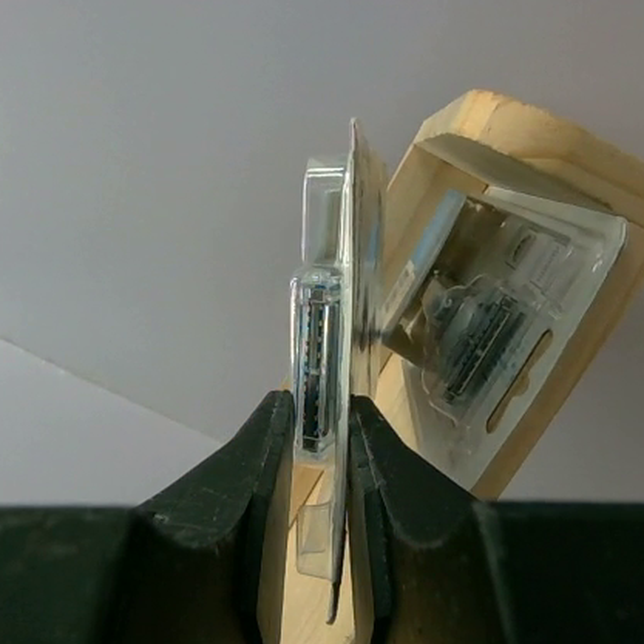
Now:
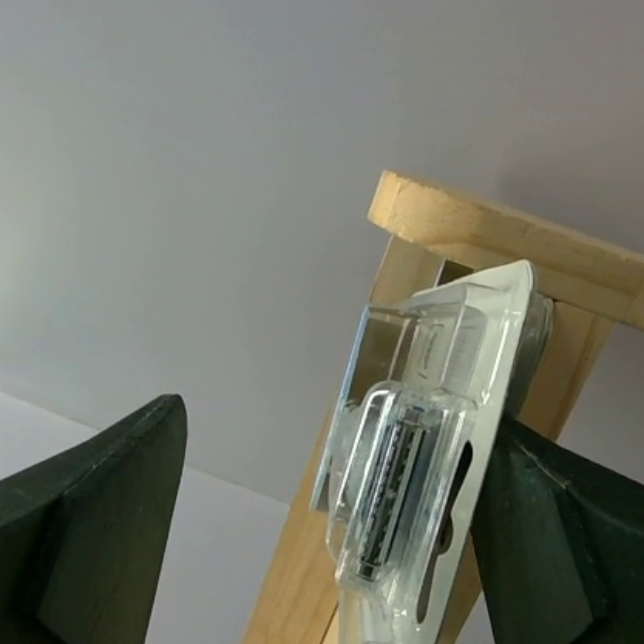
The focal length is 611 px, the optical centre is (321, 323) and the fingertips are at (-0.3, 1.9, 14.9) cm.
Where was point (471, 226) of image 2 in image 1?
[569, 145]
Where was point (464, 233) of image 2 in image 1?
[561, 151]
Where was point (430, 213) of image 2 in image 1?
[530, 130]
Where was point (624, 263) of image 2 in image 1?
out of view
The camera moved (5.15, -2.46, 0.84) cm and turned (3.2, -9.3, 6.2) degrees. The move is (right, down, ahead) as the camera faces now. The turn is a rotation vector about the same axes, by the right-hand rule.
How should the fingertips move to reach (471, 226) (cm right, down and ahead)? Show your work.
In image 1: (569, 145)
Lens distortion: small
Without the rotation = (569, 145) rotated by (-3.2, 9.3, -6.2) degrees = (667, 136)
Parallax in x = 667 - 471 = 196 px
Pixels from centre = 667 - 321 = 346 px
Depth = (focal length * move right - pixels from centre * move ahead) / parallax = (611 * 5.15 - 346 * 0.84) / 196 = (3146.65 - 290.64) / 196 = 2856.01 / 196 = 14.6 cm
Right of the camera = (x - centre x) * depth / focal length = (471 - 321) * 14.6 / 611 = 3.6 cm
Down from the camera = (y - centre y) * depth / focal length = (226 - 323) * 14.6 / 611 = -2.3 cm
From the fingertips = (right, down, depth) - fingertips = (3.6, -2.3, 14.6) - (-0.3, 1.9, 14.9) = (3.9, -4.2, -0.3) cm
Would closing now pinch that exact spot? no
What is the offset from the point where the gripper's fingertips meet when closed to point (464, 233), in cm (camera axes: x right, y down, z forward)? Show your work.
In image 1: (561, 151)
Lens distortion: small
Without the rotation = (561, 151) rotated by (-3.2, 9.3, -6.2) degrees = (659, 143)
Parallax in x = 659 - 464 = 195 px
Pixels from centre = 659 - 321 = 338 px
Depth = (focal length * move right - pixels from centre * move ahead) / parallax = (611 * 5.15 - 338 * 0.84) / 195 = (3146.65 - 283.92) / 195 = 2862.73 / 195 = 14.7 cm
Right of the camera = (x - centre x) * depth / focal length = (464 - 321) * 14.7 / 611 = 3.4 cm
Down from the camera = (y - centre y) * depth / focal length = (233 - 323) * 14.7 / 611 = -2.2 cm
From the fingertips = (right, down, depth) - fingertips = (3.4, -2.2, 14.7) - (-0.3, 1.9, 14.9) = (3.7, -4.1, -0.2) cm
Would closing now pinch that exact spot? no
